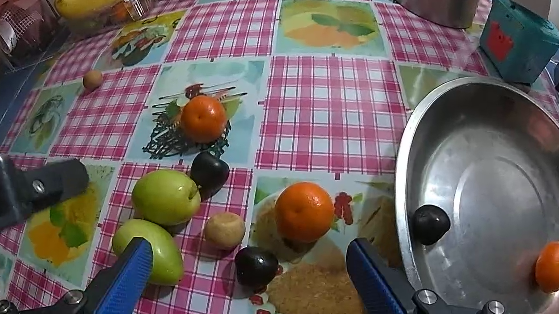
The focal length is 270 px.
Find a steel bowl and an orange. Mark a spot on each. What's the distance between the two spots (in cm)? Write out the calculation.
Steel bowl: pixel (481, 152), depth ≈ 17.0 cm
Orange: pixel (304, 207), depth ≈ 15.3 cm
Difference across the image ≈ 16.9 cm
Depth difference = 17.0 - 15.3 = 1.7 cm
Total distance = sqrt(difference across the image^2 + depth difference^2) = sqrt(16.9^2 + 1.7^2) = 17.0 cm
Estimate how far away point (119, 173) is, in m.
0.230
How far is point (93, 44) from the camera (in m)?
0.358
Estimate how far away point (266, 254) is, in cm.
16.1
